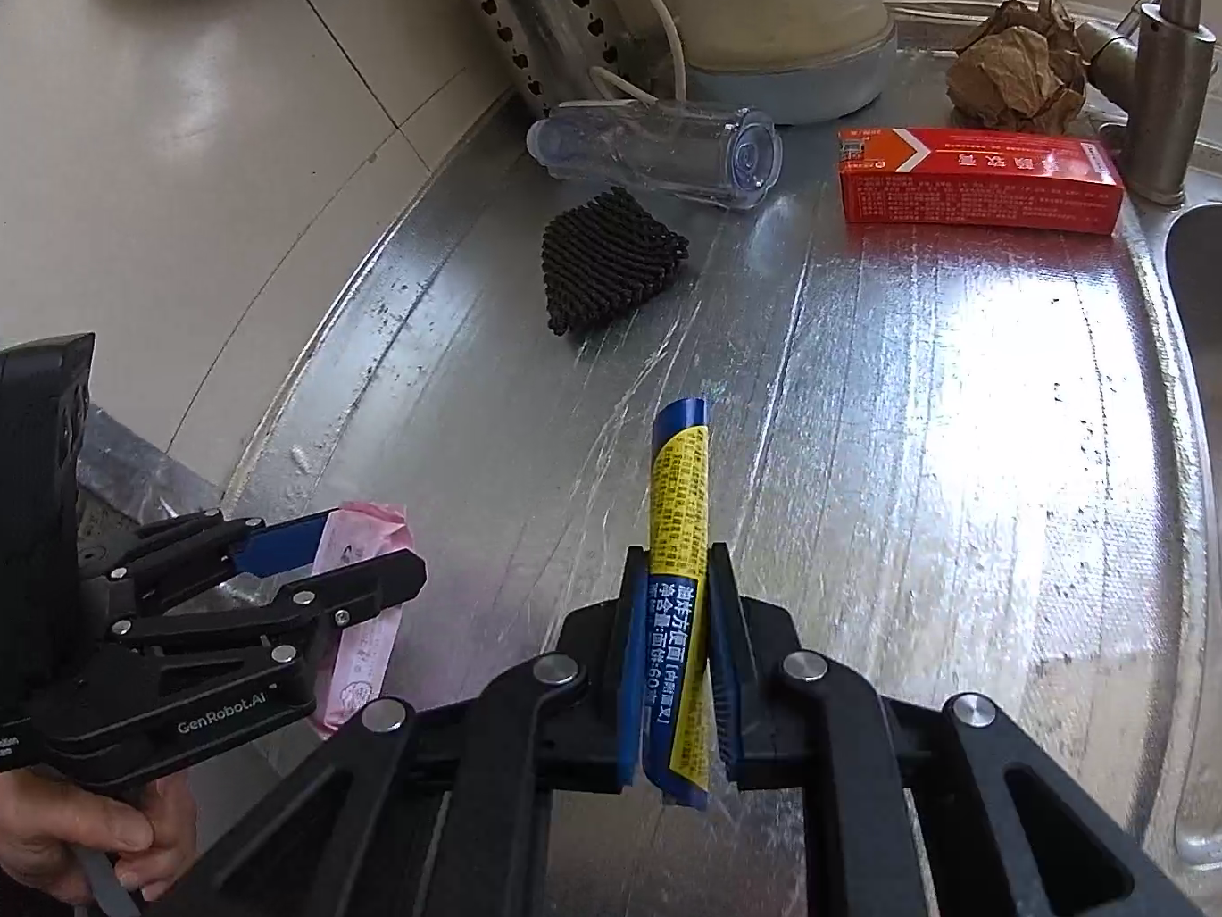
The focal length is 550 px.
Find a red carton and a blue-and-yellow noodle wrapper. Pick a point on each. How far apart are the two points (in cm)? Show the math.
Red carton: pixel (977, 180), depth: about 19.6 cm
Blue-and-yellow noodle wrapper: pixel (681, 587), depth: about 9.7 cm
Difference in the image plane: about 19.2 cm
Depth difference = 19.6 - 9.7 = 9.9 cm
Total distance = sqrt(difference in the image plane^2 + depth difference^2) = sqrt(19.2^2 + 9.9^2) = 21.6 cm
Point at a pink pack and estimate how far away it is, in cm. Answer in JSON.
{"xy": [359, 664], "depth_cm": 13.2}
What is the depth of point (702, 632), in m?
0.096
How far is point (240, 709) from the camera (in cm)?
8.1
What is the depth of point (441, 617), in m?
0.201
